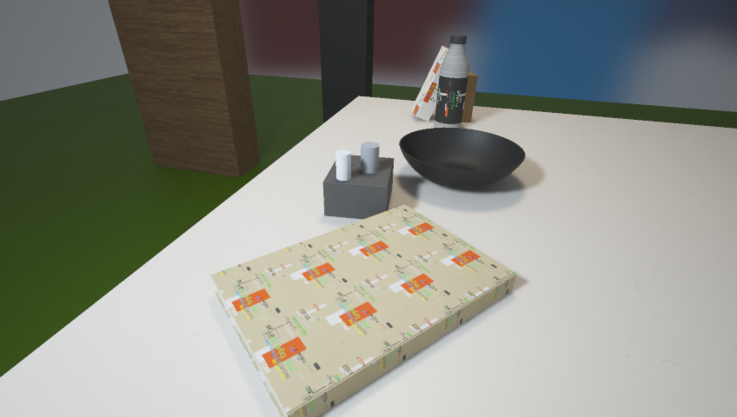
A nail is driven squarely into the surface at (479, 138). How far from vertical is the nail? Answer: 61°.
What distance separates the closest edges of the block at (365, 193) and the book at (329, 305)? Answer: 8 millimeters.
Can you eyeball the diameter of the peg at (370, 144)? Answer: 23 millimeters.
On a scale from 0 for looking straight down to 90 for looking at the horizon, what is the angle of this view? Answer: 60°.
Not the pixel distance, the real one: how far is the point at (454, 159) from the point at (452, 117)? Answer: 171 millimeters.
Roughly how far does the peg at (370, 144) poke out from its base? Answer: 33 millimeters.
